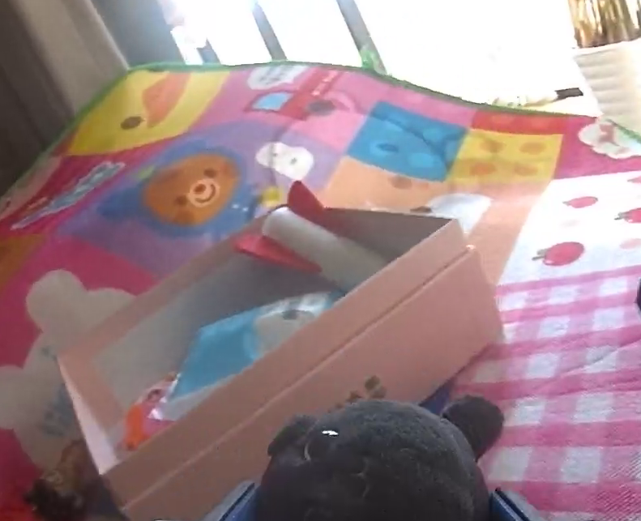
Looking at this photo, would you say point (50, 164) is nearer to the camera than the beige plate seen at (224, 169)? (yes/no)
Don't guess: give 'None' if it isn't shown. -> None
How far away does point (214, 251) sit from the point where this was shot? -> about 16.7 inches
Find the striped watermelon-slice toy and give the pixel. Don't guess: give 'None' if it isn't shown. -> None
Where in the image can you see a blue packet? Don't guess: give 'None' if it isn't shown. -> (241, 344)
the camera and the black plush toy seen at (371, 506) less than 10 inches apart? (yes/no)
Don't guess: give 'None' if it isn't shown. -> yes
